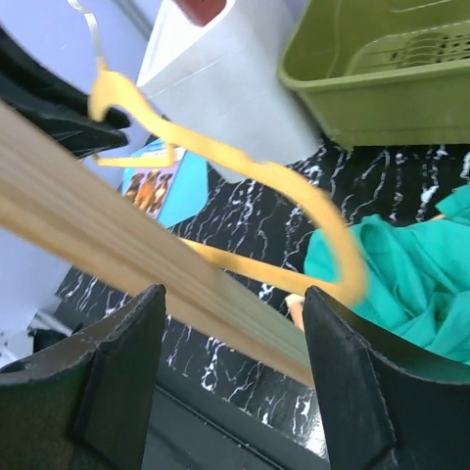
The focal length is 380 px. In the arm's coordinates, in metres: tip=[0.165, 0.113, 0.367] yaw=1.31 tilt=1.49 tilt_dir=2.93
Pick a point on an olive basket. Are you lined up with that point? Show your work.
Olive basket: pixel (408, 79)
Where the gripper would land if lowered straight down: (411, 422)
Offset right in the picture ~ 0.108 m
Offset up in the picture ~ 0.310 m
Picture right, in the arm's axes = (cos(yaw), sin(yaw)) = (cos(1.31), sin(1.31)) = (0.258, 0.966)
Picture up, in the arm's axes = (-sin(yaw), cos(yaw)) = (-0.966, 0.258)
Move = offset right * picture right + offset up * picture up = 0.108 * (0.258, 0.966) + 0.310 * (-0.966, 0.258) = (-0.272, 0.184) m
Goal = tip + move = (0.165, 0.113) + (-0.272, 0.184) = (-0.107, 0.297) m
Distance to move = sqrt((-0.272)**2 + 0.184**2) = 0.328 m
Lined up (within 0.02 m)? 0.328 >= 0.02, so no
